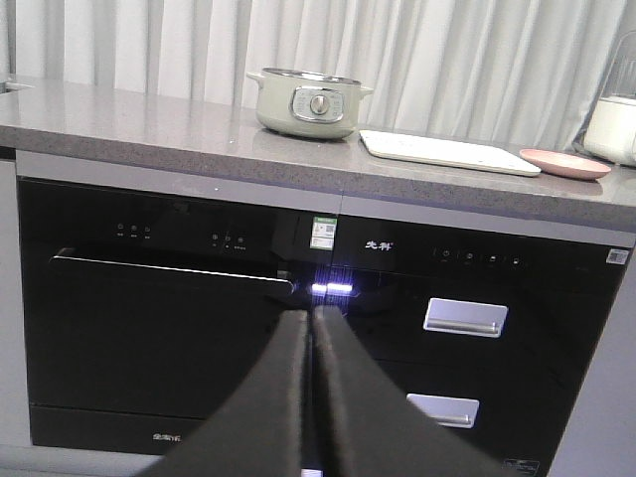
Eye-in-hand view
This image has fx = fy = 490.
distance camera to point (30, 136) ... 86.1 cm
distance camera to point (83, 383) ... 103.6 cm
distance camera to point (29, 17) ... 138.6 cm
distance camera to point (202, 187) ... 90.7 cm
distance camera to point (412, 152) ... 110.3 cm
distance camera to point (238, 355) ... 103.0 cm
